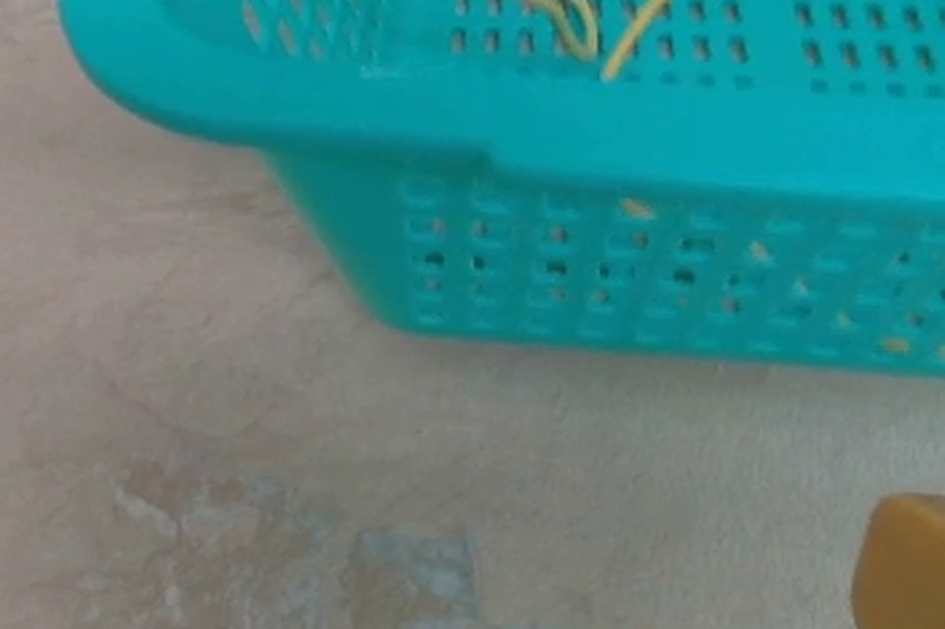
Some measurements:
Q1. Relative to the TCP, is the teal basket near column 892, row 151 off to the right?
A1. yep

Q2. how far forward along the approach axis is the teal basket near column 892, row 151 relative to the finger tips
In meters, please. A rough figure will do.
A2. 0.03 m forward.

